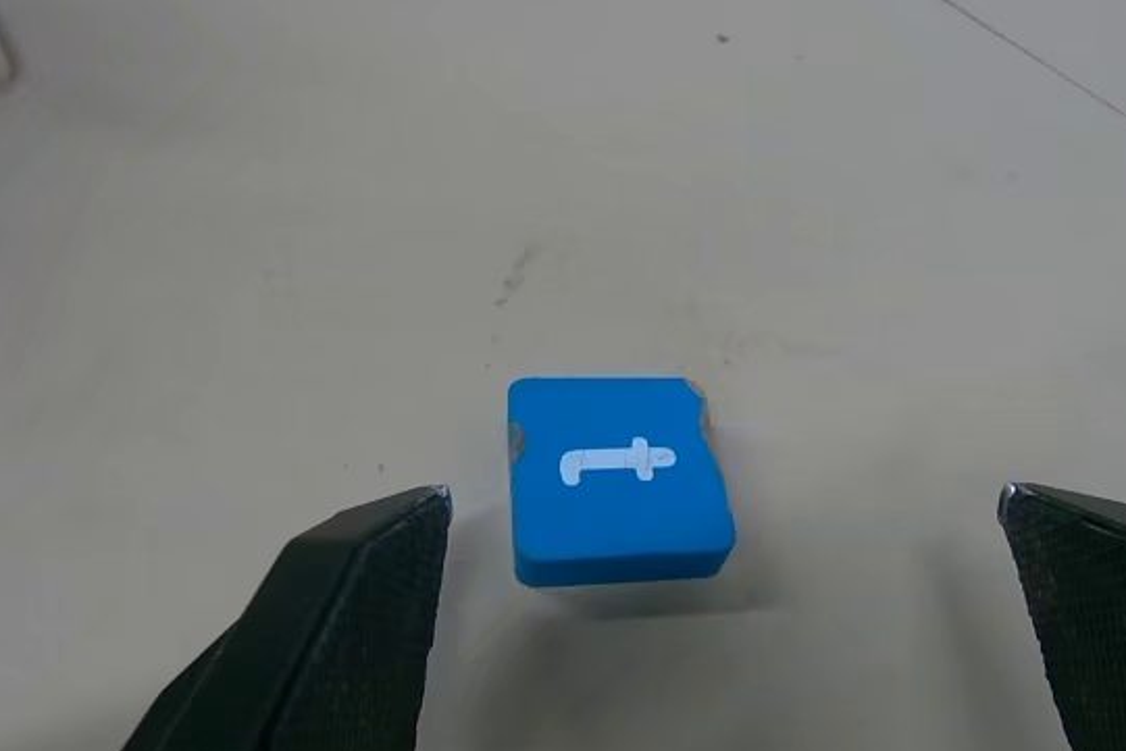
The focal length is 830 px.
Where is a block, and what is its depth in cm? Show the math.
Pixel: (619, 491)
Endpoints: (510, 483), (720, 474)
Span in pixels = √((720 - 510)² + (483 - 474)²) = 210 px
True span ≈ 3.0 cm
Distance = focal length × true span / span in pixels = 830 × 3.0 / 210 = 11.9 cm
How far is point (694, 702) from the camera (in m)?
0.118
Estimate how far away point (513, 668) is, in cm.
11.7
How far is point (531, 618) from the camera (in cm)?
12.2
